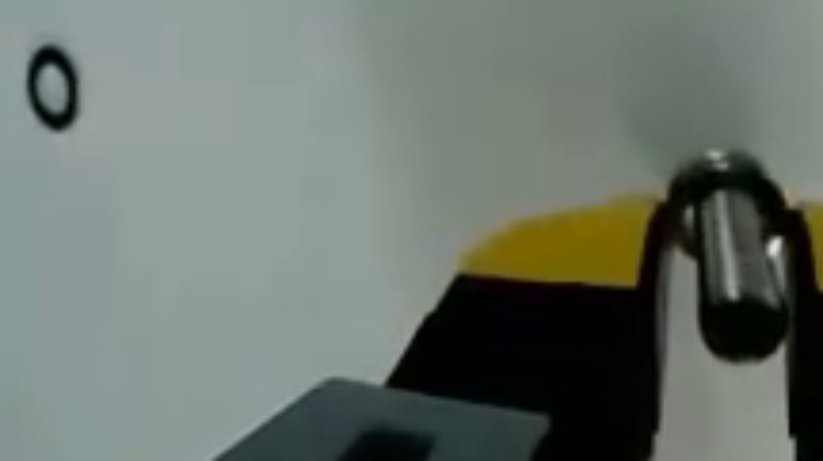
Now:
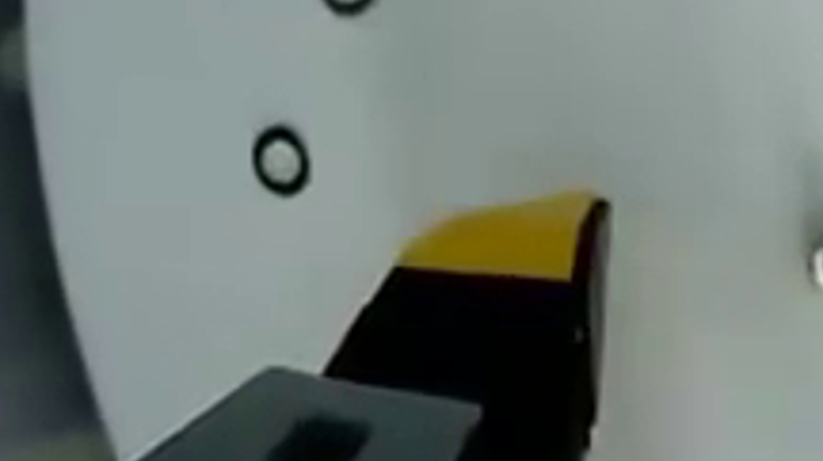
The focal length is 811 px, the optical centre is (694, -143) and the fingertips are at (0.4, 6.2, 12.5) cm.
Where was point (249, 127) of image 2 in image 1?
[24, 54]
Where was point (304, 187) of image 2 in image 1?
[76, 118]
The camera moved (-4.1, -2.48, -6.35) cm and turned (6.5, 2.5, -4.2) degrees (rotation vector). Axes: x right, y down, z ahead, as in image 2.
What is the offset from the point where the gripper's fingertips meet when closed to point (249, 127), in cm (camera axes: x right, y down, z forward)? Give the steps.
Same point in image 1: (24, 54)
Lens distortion: too large to triangulate
Depth by eye: about 18.5 cm
Right of the camera: about -11.9 cm
Down from the camera: about 7.2 cm
Offset = (right, down, depth) - fingertips = (-11.9, 7.2, 18.5) - (0.4, 6.2, 12.5) = (-12.3, 1.0, 6.0) cm
Between the fingers? no
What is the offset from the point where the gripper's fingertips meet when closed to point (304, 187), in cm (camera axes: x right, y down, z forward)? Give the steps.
Same point in image 1: (76, 118)
Lens distortion: too large to triangulate
Depth by eye: about 18.2 cm
Right of the camera: about -10.2 cm
Down from the camera: about 8.6 cm
Offset = (right, down, depth) - fingertips = (-10.2, 8.6, 18.2) - (0.4, 6.2, 12.5) = (-10.6, 2.4, 5.7) cm
Between the fingers? no
